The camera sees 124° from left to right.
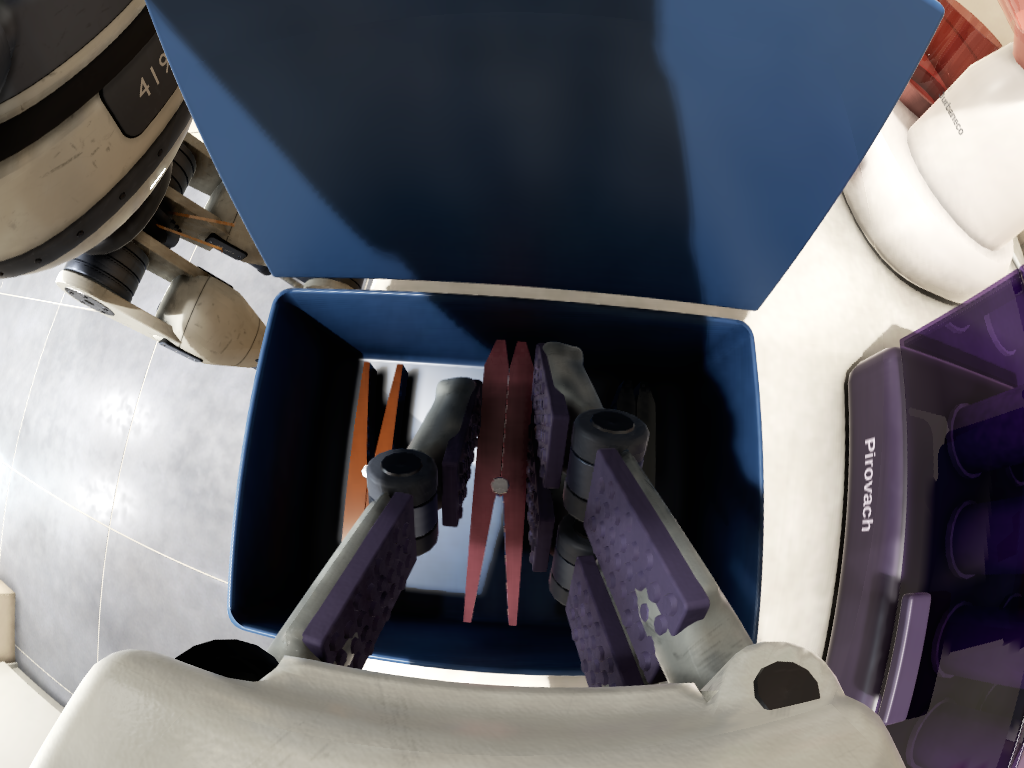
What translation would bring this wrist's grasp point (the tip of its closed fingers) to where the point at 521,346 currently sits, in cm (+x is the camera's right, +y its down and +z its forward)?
(0.5, -2.6, 2.4)

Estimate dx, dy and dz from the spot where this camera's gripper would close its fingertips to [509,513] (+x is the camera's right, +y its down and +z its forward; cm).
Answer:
(0.1, 2.5, 1.0)

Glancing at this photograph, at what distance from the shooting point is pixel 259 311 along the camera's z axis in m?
1.113

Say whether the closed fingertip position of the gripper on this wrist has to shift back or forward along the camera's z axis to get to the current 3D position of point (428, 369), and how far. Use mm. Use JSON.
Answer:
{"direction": "forward", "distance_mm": 67}

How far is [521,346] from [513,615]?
85 millimetres

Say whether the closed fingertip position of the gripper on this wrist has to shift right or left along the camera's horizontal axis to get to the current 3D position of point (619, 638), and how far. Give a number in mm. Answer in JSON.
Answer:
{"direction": "right", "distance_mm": 21}

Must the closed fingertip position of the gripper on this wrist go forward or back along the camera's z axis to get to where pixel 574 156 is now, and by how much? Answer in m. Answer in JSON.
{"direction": "back", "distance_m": 0.033}

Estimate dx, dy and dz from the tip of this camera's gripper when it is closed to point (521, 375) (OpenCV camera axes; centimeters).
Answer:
(0.5, -1.7, 2.2)

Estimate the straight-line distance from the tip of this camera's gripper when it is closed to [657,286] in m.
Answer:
0.063

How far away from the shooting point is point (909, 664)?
0.339 feet

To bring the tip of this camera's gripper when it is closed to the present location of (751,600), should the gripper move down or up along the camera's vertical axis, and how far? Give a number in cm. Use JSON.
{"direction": "down", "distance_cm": 5.1}

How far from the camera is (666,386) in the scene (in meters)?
0.197

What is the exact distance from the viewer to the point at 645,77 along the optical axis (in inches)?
3.00

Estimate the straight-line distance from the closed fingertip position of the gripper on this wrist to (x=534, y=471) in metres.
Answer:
0.013

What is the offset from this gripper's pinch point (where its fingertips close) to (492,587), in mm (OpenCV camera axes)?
(-5, 65, 42)

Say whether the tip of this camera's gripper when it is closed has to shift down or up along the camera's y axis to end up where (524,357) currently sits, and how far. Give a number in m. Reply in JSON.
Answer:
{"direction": "up", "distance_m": 0.023}

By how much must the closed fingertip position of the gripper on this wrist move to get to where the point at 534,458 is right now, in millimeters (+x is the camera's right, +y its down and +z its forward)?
(8, 6, -2)

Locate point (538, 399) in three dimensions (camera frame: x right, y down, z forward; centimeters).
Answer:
(0.7, 0.4, 11.9)
